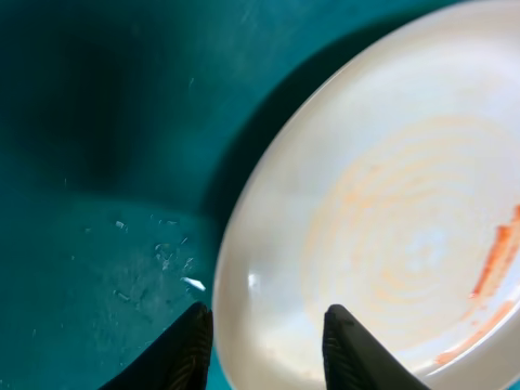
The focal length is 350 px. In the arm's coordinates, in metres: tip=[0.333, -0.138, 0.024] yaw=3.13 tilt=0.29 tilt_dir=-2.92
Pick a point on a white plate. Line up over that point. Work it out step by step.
White plate: at (424, 211)
Spot straight below the gripper: (242, 260)
Offset right in the image ≈ 0.073 m
Offset up in the image ≈ 0.010 m
Image right, in the arm's axes = (cos(yaw), sin(yaw)) = (cos(3.13), sin(3.13)) = (-1.000, 0.012)
Image up, in the arm's axes = (-sin(yaw), cos(yaw)) = (-0.012, -1.000)
Move = offset right × image right + offset up × image up = 0.073 × (-1.000, 0.012) + 0.010 × (-0.012, -1.000) = (-0.073, -0.009) m
Goal = tip + move = (0.333, -0.138) + (-0.073, -0.009) = (0.260, -0.147) m
Length of the move = √((-0.073)² + (-0.009)²) = 0.074 m
Lined up before moving (within 0.02 m)? 0.074 ≥ 0.02, so no
